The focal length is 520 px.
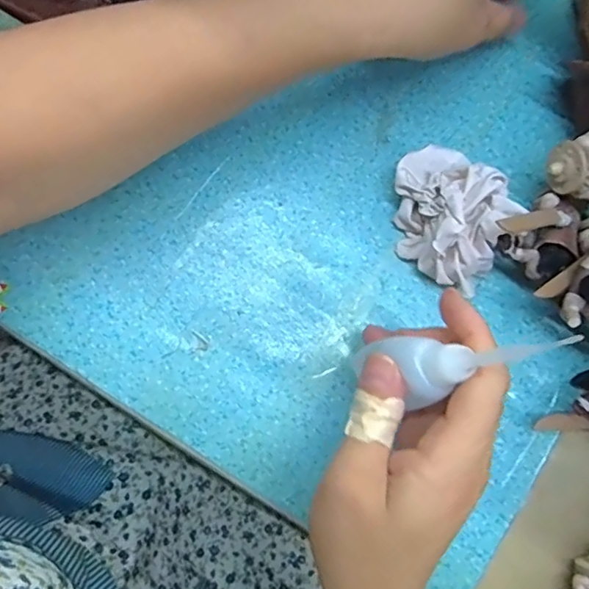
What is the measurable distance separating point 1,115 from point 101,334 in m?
0.133

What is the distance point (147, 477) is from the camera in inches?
16.11

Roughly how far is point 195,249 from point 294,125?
9.6cm

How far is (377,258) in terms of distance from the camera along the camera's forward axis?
1.009 ft

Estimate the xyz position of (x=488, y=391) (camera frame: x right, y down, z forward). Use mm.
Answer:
(75, 38, 203)

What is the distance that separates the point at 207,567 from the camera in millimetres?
426

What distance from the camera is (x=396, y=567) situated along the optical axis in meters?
0.197

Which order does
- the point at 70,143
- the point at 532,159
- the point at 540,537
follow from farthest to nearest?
the point at 532,159 → the point at 540,537 → the point at 70,143

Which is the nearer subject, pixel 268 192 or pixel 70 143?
pixel 70 143

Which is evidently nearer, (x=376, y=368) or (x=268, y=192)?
(x=376, y=368)

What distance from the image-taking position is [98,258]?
30.4cm

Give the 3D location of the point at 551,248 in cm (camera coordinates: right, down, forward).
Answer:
(13.6, -2.4, 27.7)

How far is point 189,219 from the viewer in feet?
1.010

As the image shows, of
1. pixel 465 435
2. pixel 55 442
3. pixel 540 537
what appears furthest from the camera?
pixel 55 442

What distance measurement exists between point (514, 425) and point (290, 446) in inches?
4.98

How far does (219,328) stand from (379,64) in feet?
0.631

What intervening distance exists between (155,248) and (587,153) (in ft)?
0.782

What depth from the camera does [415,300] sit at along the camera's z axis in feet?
0.993

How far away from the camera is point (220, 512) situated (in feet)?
1.483

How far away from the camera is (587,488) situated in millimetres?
288

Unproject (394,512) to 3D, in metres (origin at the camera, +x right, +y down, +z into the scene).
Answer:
(0.037, 0.082, 0.196)

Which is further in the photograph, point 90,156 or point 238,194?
point 238,194

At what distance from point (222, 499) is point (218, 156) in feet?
0.980
